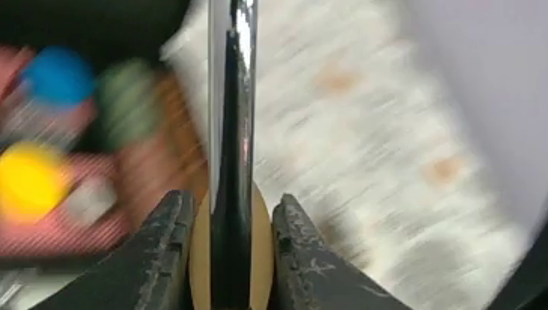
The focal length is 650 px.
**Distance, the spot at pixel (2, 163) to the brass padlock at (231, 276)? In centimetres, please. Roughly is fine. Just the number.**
35

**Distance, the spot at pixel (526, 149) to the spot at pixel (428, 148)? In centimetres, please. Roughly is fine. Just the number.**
17

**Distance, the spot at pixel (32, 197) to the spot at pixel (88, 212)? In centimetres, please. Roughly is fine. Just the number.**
4

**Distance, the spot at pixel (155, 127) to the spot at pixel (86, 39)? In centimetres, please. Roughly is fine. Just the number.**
10

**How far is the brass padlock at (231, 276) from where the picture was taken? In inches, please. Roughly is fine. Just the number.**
4

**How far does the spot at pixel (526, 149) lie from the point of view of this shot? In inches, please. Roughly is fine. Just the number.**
35

